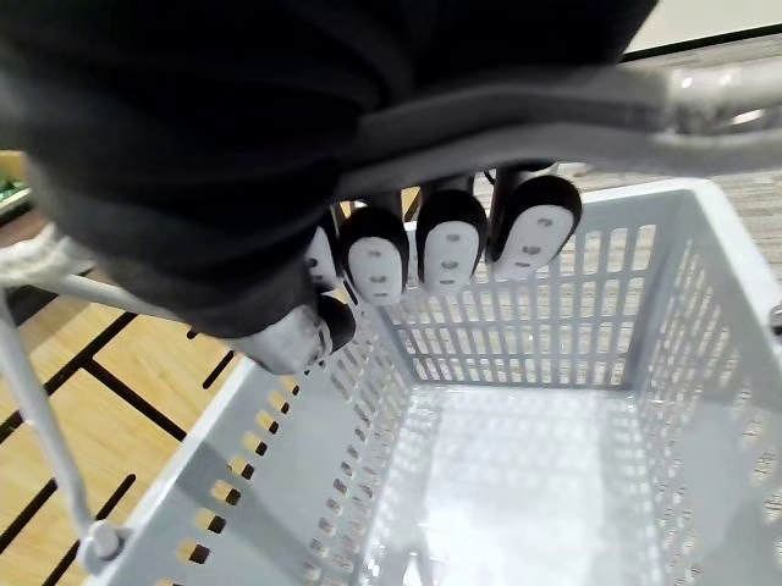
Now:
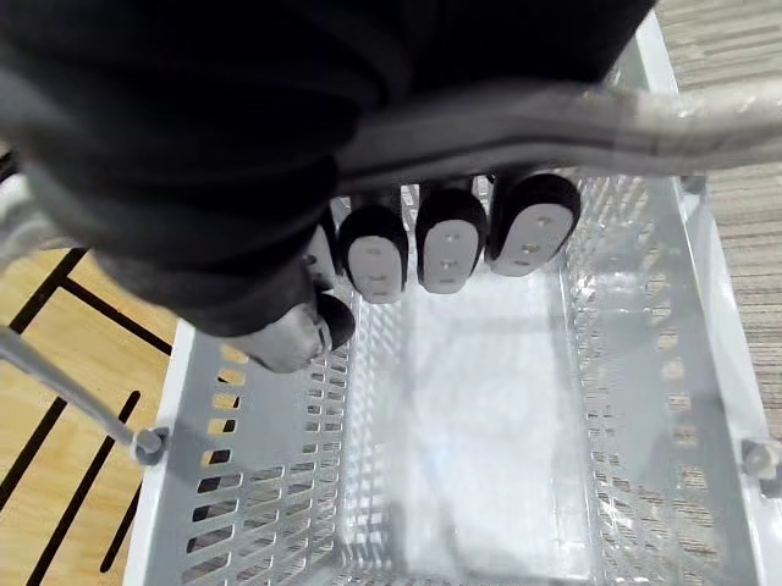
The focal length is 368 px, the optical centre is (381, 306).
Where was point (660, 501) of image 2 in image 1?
out of view
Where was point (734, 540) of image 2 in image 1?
out of view
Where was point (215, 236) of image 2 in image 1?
on the gripper
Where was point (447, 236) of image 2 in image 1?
moved
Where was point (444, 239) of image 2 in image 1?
moved
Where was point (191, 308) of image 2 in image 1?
on the gripper
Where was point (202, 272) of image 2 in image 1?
on the gripper
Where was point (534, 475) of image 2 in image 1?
out of view
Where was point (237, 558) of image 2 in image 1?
out of view
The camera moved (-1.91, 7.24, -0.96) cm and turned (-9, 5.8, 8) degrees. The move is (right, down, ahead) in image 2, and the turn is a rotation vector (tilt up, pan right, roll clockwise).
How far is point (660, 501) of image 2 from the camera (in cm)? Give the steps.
Match in image 1: out of view, so can't triangulate
Depth ≈ 15.5 cm
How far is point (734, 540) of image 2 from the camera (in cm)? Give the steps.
Match in image 1: out of view, so can't triangulate
Depth ≈ 11.2 cm
